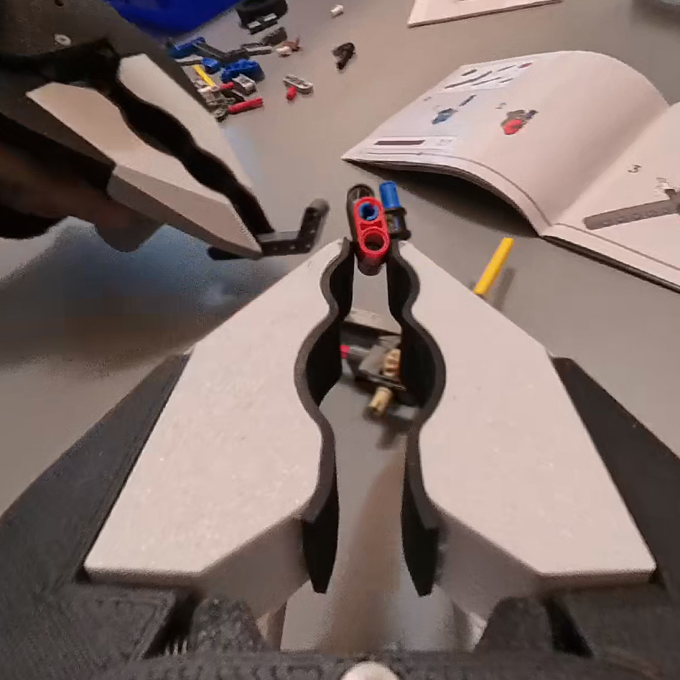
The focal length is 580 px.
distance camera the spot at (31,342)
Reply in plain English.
Roughly 290 mm from the viewpoint.
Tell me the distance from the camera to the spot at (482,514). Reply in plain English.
Its depth is about 70 mm.
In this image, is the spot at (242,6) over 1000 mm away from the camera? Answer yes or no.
no
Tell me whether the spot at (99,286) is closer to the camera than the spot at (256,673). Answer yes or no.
no
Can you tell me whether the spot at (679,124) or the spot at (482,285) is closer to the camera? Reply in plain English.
I'd say the spot at (482,285).
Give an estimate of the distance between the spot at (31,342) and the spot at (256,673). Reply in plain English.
Somewhere around 277 mm.
